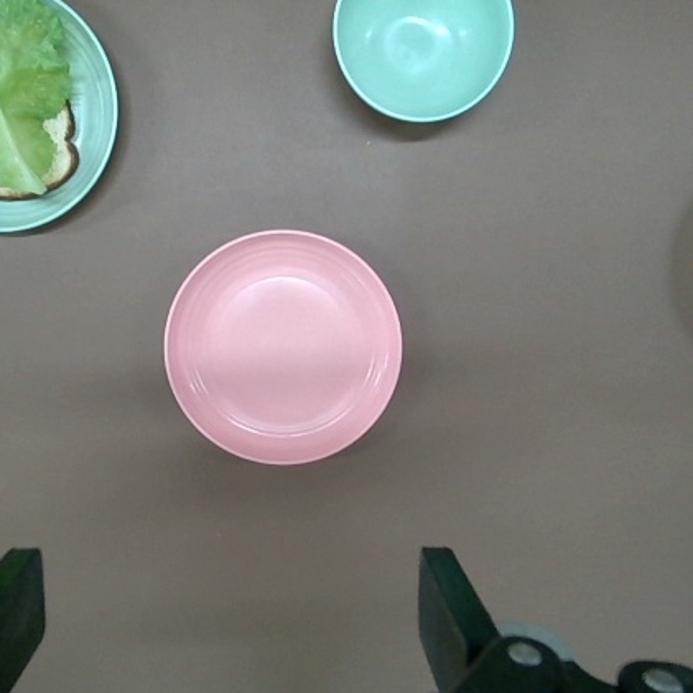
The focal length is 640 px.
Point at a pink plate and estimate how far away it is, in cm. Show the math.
Pixel: (280, 323)
Endpoints: (165, 347), (400, 347)
Size in the image = 400 - 165 = 235 px
Actual size ≈ 19.7 cm
Depth = focal length · actual size / size in the image = 640 · 19.7 / 235 = 53.7 cm
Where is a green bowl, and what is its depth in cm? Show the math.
Pixel: (423, 10)
Endpoints: (333, 27), (512, 27)
Size in the image = 512 - 333 = 179 px
Actual size ≈ 13.4 cm
Depth = focal length · actual size / size in the image = 640 · 13.4 / 179 = 47.9 cm
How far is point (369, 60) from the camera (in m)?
0.508
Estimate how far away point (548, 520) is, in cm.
57.2
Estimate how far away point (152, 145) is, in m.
0.538
